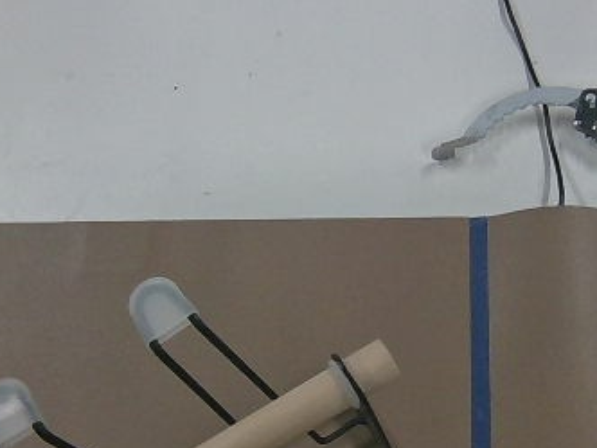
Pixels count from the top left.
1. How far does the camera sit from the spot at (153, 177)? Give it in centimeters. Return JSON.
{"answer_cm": 67.5}
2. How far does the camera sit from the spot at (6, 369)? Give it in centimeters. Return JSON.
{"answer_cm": 48.8}
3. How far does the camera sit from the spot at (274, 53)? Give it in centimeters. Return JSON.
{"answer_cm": 71.0}
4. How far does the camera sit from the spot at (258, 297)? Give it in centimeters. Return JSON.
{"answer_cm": 47.8}
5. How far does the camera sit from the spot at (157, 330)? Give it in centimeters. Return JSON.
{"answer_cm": 30.7}
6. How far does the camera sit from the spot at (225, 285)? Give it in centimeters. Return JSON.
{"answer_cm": 48.6}
